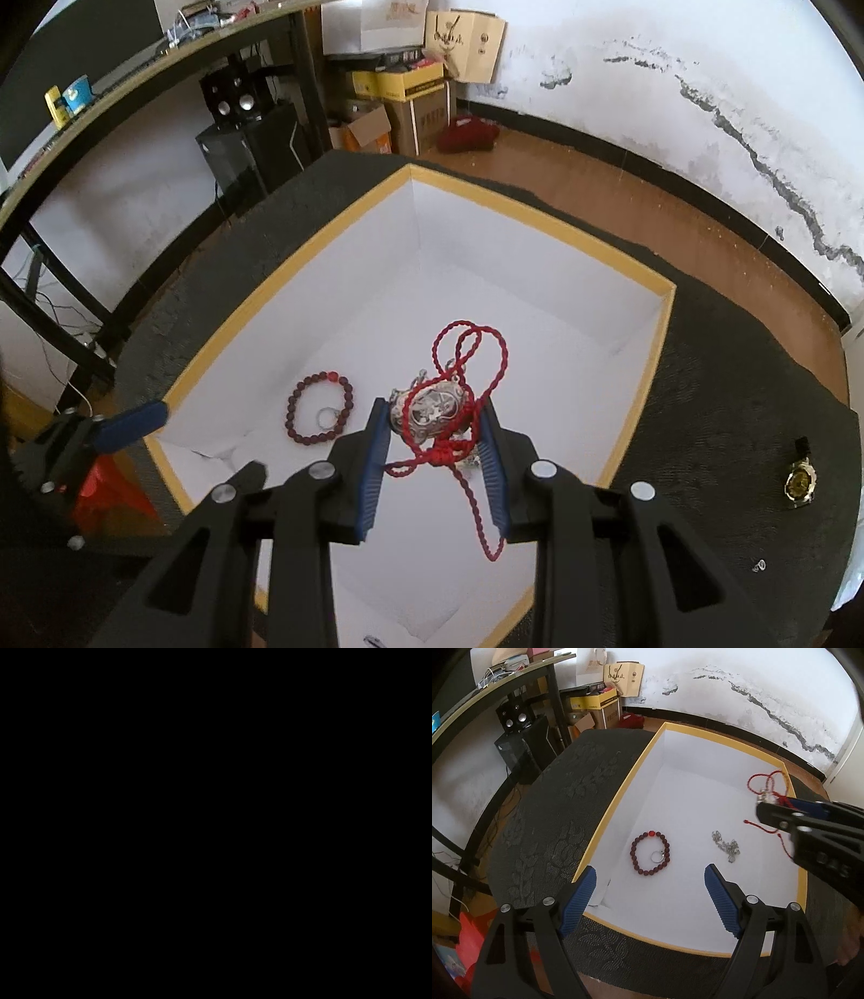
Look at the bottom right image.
Question: I'd like to know which is nearer the camera: the yellow-edged box at x=604, y=820 or the point at x=703, y=735.
Answer: The yellow-edged box at x=604, y=820.

Question: Given the point at x=528, y=822 and the point at x=720, y=943, return the one closer to the camera.
Answer: The point at x=720, y=943.

Question: closer one? the point at x=545, y=799 / the point at x=562, y=947
Answer: The point at x=562, y=947.

Question: Estimate the true distance between the yellow-edged box at x=604, y=820 and the point at x=656, y=684. No need to be exact.
Answer: 1531 millimeters.

Question: Can you tell how far the point at x=618, y=900 is from the camera? No need to be exact.
Answer: 206 millimeters.

Question: How far do you reckon the point at x=720, y=943 is from the point at x=703, y=735? No need to be exact.
Answer: 332 millimeters.

Question: What is the distance between the camera and the point at x=656, y=684? No need to be exact.
Answer: 1075 millimeters.

